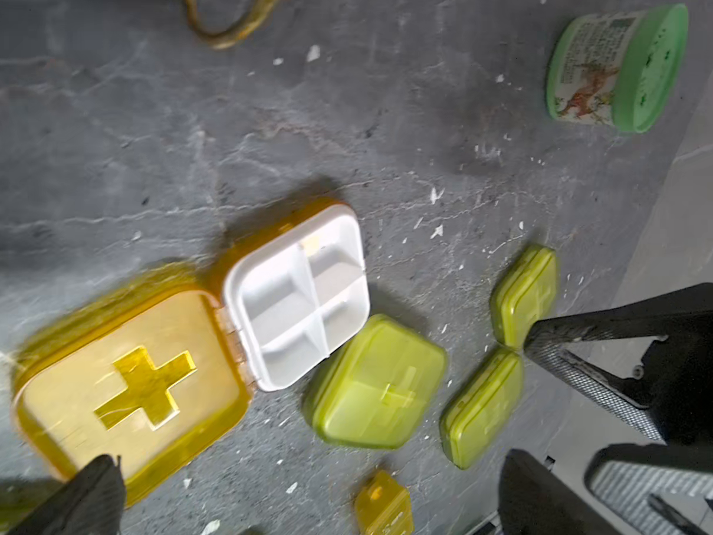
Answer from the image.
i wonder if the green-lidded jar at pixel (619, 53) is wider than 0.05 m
Yes.
